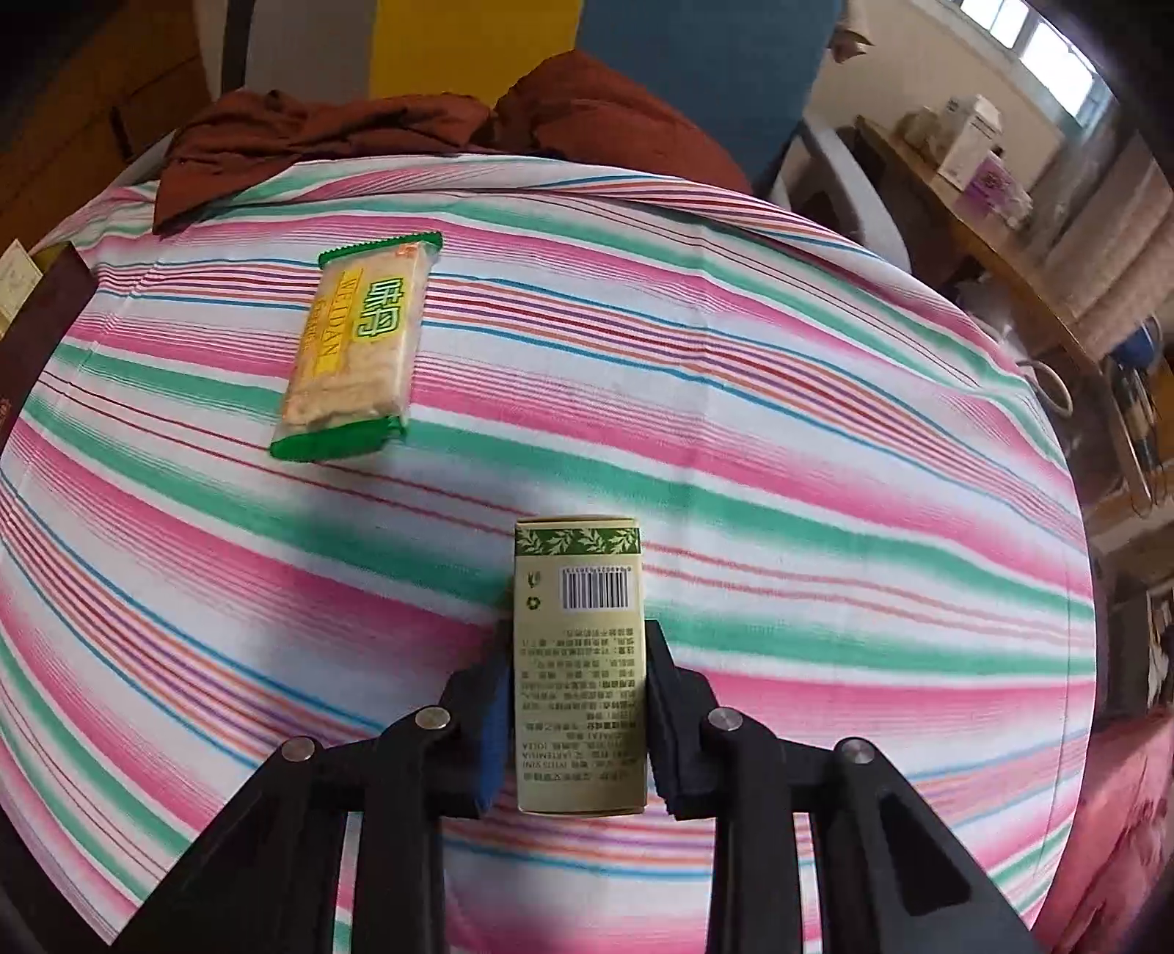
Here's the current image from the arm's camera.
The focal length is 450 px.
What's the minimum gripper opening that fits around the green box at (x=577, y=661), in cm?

Maybe 3.1cm.

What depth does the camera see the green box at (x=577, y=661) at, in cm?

Depth: 10.0cm.

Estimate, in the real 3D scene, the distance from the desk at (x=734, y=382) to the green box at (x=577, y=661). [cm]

roughly 12.7cm

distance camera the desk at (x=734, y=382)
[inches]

The depth is 6.6in.

